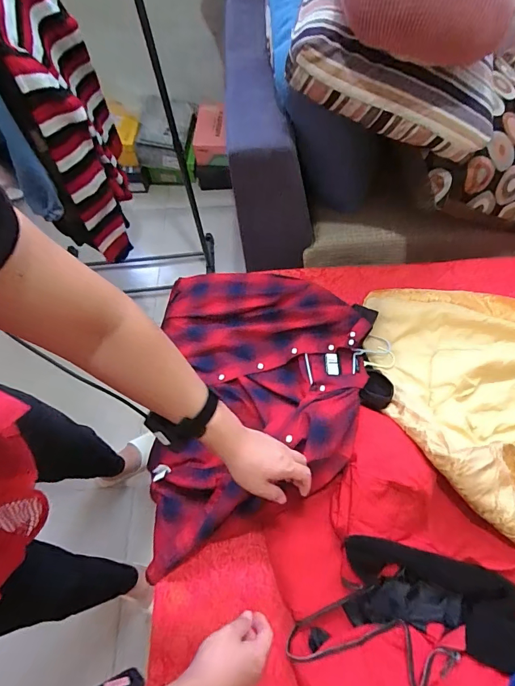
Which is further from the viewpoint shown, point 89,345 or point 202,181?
point 202,181

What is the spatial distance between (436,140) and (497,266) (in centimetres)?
39.6

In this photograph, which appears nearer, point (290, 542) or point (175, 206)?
point (290, 542)

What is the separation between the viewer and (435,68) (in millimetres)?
790

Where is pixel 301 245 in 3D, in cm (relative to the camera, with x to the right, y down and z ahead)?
(13.8, -30.4, 122.2)

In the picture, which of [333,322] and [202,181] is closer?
[333,322]

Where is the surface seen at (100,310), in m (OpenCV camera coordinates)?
(-0.157, -0.033, 0.414)

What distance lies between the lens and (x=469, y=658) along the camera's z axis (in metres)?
0.611

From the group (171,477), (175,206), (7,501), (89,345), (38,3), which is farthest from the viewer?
(175,206)

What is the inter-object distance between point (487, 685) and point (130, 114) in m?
2.154

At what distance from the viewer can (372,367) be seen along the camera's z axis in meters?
0.924

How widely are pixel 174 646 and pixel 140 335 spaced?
62.6cm

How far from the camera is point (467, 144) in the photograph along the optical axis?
85.2cm

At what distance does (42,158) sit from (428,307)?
93.9cm

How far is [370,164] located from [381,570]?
3.319ft

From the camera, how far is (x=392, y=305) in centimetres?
98.4

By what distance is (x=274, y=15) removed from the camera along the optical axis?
1092mm

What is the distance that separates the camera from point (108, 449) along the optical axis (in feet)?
3.970

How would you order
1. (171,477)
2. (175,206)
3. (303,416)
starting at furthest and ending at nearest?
1. (175,206)
2. (171,477)
3. (303,416)

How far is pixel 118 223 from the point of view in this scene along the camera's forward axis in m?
1.097

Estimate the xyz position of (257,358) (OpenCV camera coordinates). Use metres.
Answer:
(0.003, 0.035, 0.925)

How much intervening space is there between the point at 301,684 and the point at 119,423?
2.975ft

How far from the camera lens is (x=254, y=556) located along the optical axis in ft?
2.603
